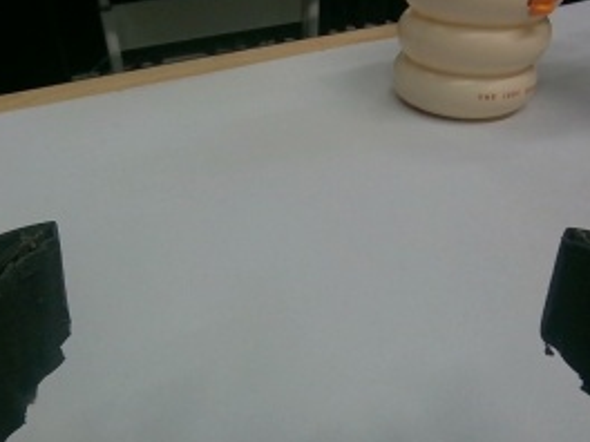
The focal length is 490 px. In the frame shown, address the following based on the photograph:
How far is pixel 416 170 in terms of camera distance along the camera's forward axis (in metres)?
0.304

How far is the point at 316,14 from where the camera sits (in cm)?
184.9

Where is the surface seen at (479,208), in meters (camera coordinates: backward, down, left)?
(-0.274, -0.007, -0.100)

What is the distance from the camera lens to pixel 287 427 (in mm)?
169

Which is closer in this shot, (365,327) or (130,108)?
(365,327)

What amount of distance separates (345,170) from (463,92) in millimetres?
108

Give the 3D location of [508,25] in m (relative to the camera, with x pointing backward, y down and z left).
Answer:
(-0.315, -0.123, -0.133)

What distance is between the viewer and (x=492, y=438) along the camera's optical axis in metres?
0.169

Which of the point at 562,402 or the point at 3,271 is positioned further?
the point at 562,402

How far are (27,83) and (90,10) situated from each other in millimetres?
322

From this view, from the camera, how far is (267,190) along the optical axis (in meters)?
0.285

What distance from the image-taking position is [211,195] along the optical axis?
0.281m

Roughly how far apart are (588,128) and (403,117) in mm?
126

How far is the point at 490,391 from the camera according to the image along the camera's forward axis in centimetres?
18.3

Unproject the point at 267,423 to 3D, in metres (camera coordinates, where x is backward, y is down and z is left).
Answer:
(-0.170, 0.071, 0.010)

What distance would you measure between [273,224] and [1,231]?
0.487 ft

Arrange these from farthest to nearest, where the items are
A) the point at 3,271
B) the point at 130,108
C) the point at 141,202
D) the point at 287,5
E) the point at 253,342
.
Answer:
1. the point at 287,5
2. the point at 130,108
3. the point at 141,202
4. the point at 253,342
5. the point at 3,271

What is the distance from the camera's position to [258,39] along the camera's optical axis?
1855 mm

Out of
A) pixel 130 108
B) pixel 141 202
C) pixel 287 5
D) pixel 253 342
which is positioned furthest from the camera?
pixel 287 5

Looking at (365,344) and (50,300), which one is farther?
(365,344)

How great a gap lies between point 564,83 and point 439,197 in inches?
8.48

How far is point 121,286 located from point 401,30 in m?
0.267

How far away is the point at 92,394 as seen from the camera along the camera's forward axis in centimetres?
17.6
